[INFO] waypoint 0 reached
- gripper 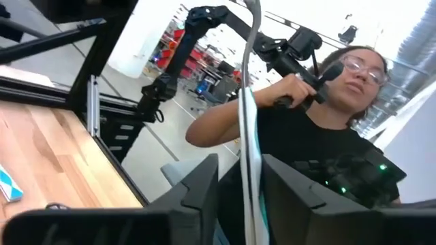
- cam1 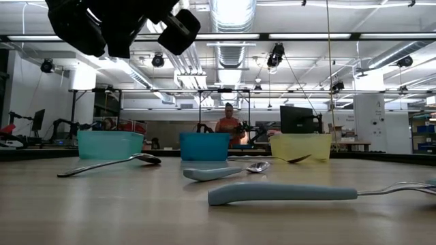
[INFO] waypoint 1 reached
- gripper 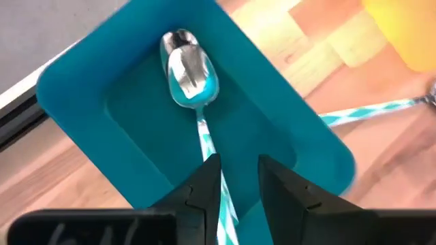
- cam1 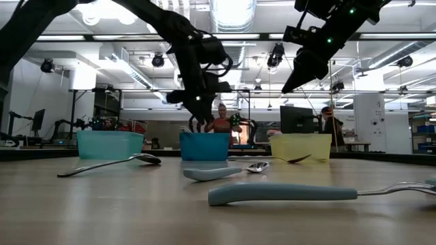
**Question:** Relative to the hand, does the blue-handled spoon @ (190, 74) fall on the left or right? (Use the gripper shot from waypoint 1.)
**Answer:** Relative to my fingers, the blue-handled spoon @ (190, 74) is on my left.

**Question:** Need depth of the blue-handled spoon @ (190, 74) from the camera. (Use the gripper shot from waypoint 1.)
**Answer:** The depth of the blue-handled spoon @ (190, 74) is 17.7 cm.

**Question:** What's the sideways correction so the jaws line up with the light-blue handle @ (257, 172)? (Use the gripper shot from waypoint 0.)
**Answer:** With respect to the gripper tips, the lateral displacement of the light-blue handle @ (257, 172) is 0.7 cm right.

